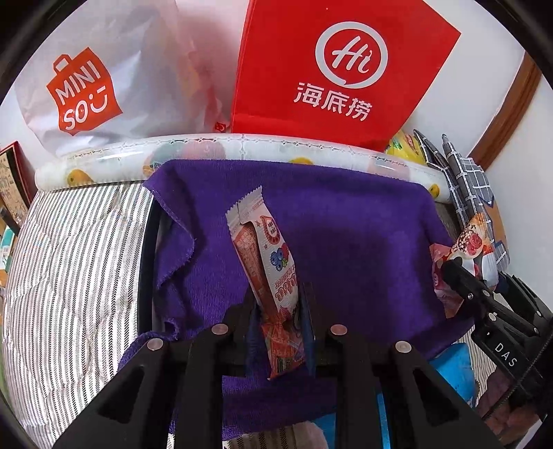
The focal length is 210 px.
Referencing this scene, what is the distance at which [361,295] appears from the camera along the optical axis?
180mm

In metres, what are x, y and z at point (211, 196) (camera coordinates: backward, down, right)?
(-0.189, -0.036, -0.065)

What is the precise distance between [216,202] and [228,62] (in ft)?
0.726

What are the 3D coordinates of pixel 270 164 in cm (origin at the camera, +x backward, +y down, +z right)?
(-19.6, -6.8, -1.0)

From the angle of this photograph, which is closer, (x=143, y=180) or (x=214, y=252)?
(x=214, y=252)

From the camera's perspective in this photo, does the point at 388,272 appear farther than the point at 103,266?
Yes

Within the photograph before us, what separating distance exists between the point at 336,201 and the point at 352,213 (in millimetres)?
22

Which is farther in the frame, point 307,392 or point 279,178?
point 279,178

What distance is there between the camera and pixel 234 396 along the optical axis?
11.3 centimetres

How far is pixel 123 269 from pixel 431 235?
351mm

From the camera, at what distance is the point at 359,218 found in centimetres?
22.8

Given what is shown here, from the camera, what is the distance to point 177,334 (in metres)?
0.114

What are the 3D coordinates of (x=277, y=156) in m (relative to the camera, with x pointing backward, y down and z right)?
(-0.198, -0.077, -0.004)

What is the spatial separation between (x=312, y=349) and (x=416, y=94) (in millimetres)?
299

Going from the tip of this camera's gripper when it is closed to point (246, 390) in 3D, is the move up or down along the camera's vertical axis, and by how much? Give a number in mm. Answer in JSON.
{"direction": "down", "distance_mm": 73}

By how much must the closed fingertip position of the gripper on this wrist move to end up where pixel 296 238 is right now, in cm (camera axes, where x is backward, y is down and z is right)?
(-6.5, -3.2, 1.4)

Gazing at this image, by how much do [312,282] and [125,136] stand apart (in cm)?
23.6

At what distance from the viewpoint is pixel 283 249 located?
9.7 centimetres

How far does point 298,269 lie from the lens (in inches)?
7.05

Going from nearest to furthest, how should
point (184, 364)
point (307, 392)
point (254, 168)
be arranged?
point (184, 364)
point (307, 392)
point (254, 168)

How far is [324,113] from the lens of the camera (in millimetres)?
221

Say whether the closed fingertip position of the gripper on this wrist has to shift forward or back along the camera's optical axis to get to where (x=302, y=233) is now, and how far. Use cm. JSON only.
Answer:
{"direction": "forward", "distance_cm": 7.0}

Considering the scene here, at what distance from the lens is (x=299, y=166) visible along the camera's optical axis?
0.206m

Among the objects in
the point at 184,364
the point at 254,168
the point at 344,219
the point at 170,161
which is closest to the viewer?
the point at 184,364

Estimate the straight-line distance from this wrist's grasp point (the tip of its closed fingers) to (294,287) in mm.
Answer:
29

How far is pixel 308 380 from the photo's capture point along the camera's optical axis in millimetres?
129

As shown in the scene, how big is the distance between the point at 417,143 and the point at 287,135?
0.309m
